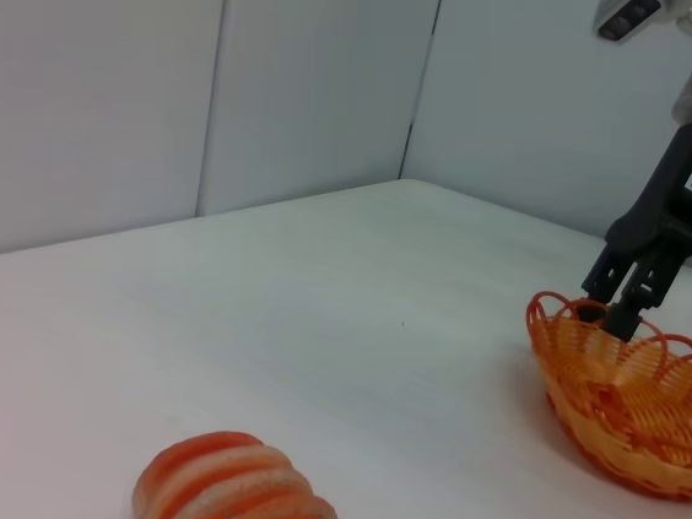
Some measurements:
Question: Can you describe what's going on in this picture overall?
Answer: A black robotic gripper reaches down to the rim of an orange woven basket at the right side of a white table. A rounded orange-brown item with pale stripes, resembling a bread roll, sits near the bottom left and is partly cut off by the frame. Plain whitish panels stand behind the table.

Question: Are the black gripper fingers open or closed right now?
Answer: They are slightly open, with a narrow gap between the two fingertips.

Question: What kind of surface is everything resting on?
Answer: Everything rests on a plain, smooth white tabletop.

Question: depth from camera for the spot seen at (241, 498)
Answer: around 24.5 cm

